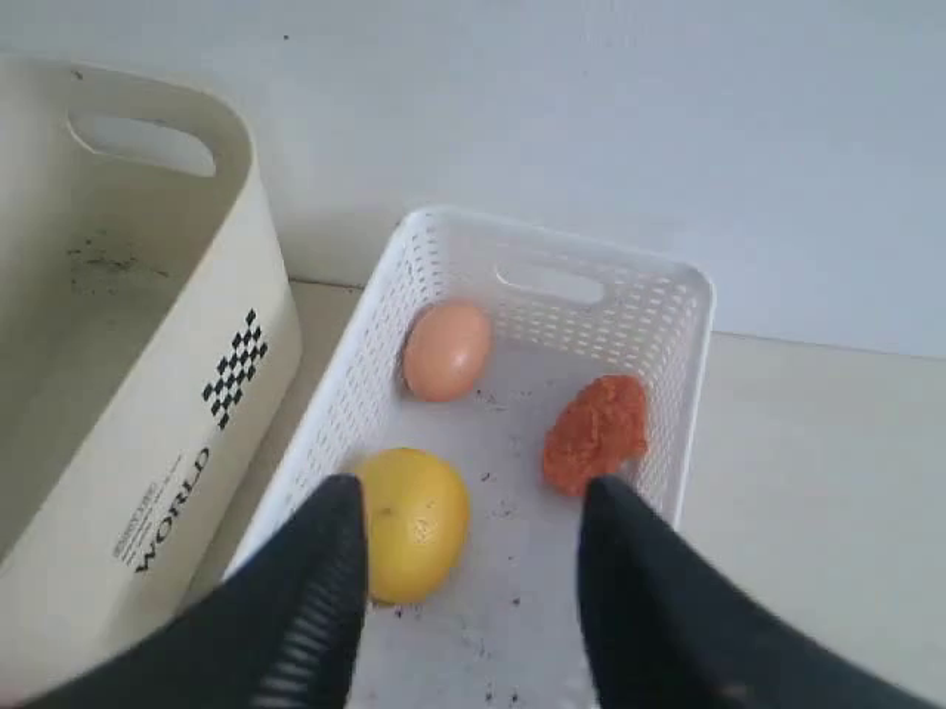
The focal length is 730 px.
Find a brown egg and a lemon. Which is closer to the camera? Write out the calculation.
Brown egg: pixel (448, 347), depth ≈ 36.3 cm
Lemon: pixel (416, 494), depth ≈ 30.2 cm
Depths: 30.2 < 36.3
Closer to the camera: lemon
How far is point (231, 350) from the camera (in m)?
0.30
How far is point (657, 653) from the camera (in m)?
0.08
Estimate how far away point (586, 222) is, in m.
0.35
